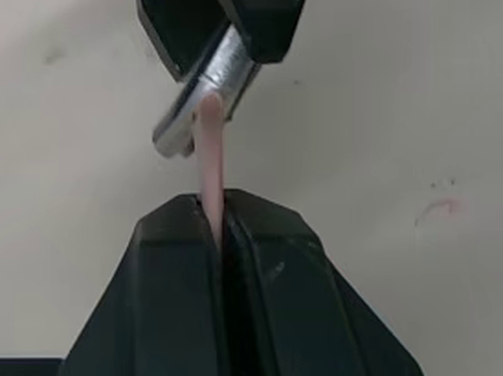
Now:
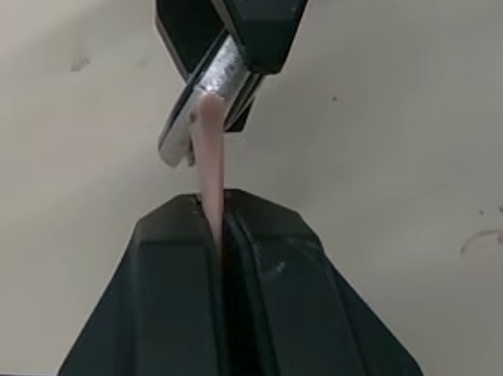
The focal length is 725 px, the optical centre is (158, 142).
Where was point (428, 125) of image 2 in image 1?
[397, 111]
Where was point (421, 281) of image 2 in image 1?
[393, 262]
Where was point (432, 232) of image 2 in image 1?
[403, 214]
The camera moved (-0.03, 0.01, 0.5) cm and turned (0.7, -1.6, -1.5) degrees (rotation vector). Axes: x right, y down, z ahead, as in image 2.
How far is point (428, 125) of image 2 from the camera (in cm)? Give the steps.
Match in image 1: (397, 111)
Lens distortion: small
With the camera's turn undone = (397, 111) rotated by (-0.7, 1.6, 1.5) degrees = (420, 126)
Disparity in x = 420 − 428 = -8 px, too small to triangulate
Depth by eye ≈ 21.1 cm
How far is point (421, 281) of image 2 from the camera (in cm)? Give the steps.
Match in image 1: (393, 262)
Lens distortion: small
With the camera's turn undone = (393, 262) rotated by (-0.7, 1.6, 1.5) degrees = (413, 279)
Disparity in x = 413 − 421 = -8 px, too small to triangulate
Depth by eye ≈ 18.6 cm
